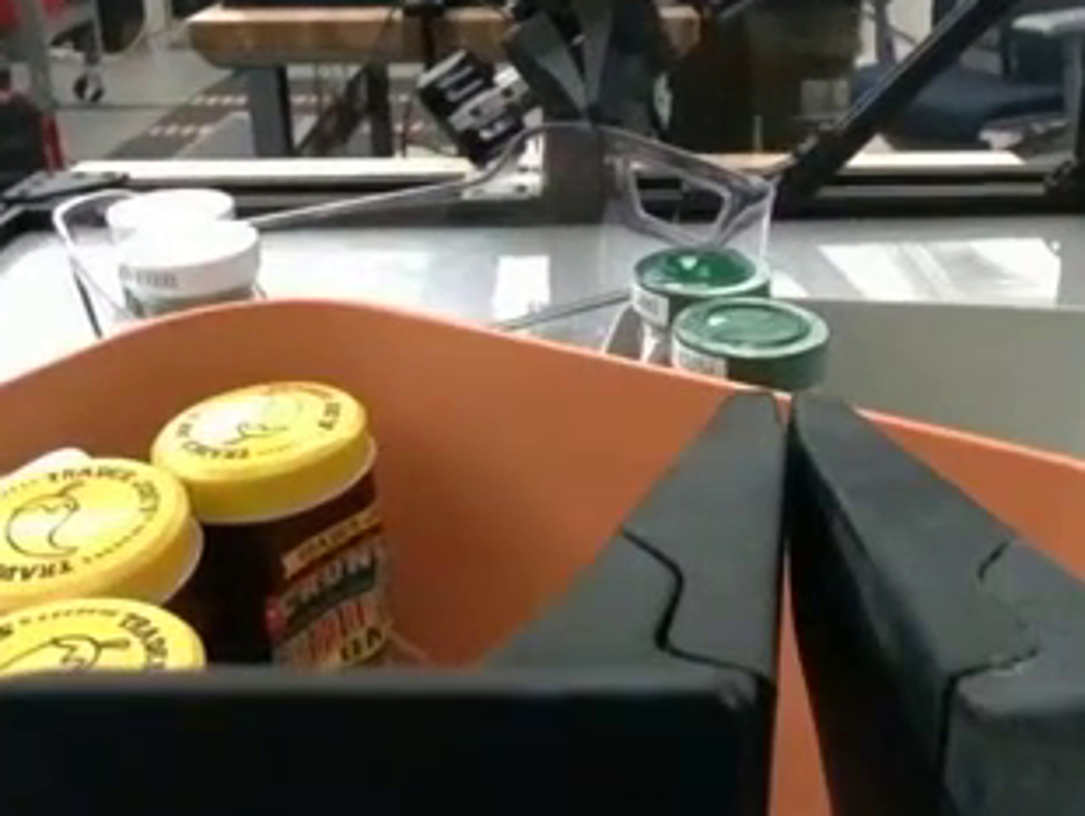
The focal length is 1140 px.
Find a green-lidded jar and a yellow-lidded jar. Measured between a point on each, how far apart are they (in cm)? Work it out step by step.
Green-lidded jar: pixel (743, 341), depth: about 31.4 cm
Yellow-lidded jar: pixel (85, 534), depth: about 23.4 cm
Offset across the image: about 14.4 cm
Depth offset = 31.4 - 23.4 = 8.0 cm
Straight-line distance = sqrt(offset across the image^2 + depth offset^2) = sqrt(14.4^2 + 8.0^2) = 16.5 cm
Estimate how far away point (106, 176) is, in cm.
80.7
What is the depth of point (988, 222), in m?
0.788
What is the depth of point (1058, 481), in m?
0.245
